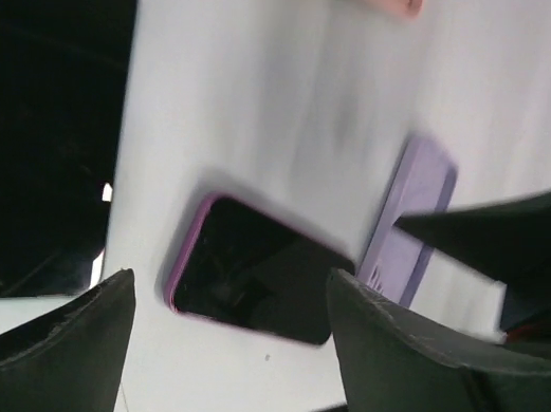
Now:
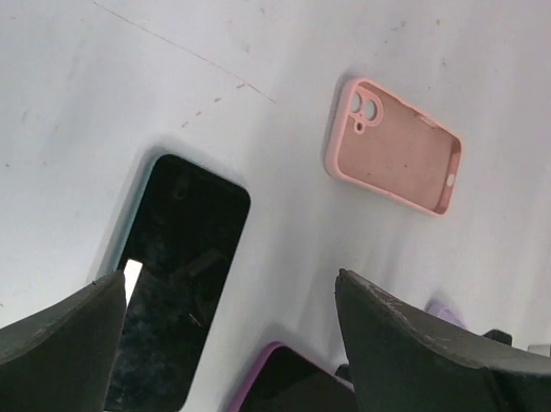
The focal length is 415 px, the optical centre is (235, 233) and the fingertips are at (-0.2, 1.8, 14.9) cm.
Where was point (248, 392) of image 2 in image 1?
[189, 256]
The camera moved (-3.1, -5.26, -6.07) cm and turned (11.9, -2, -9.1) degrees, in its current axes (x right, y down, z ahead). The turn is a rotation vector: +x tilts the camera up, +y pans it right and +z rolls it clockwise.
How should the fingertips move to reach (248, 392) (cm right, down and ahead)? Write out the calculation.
Same point in image 1: (189, 256)
Lens distortion: small
Without the rotation = (189, 256) rotated by (-11.9, 2, 9.1) degrees = (192, 337)
Shift in x = 192 - 248 = -56 px
Pixels from centre = 192 - 235 = -43 px
Depth = (focal length * move right - pixels from centre * move ahead) / shift = (415 * (-3.1) - (-43) * (-6.07)) / (-56) = (-1286.5 - 261.01) / (-56) = -1547.51 / (-56) = 27.6 cm
Right of the camera = (x - centre x) * depth / focal length = (248 - 235) * 27.6 / 415 = 0.9 cm
Down from the camera = (y - centre y) * depth / focal length = (392 - 233) * 27.6 / 415 = 10.6 cm
Offset = (right, down, depth) - fingertips = (0.9, 10.6, 27.6) - (-0.2, 1.8, 14.9) = (1.1, 8.8, 12.7) cm
Between the fingers? no
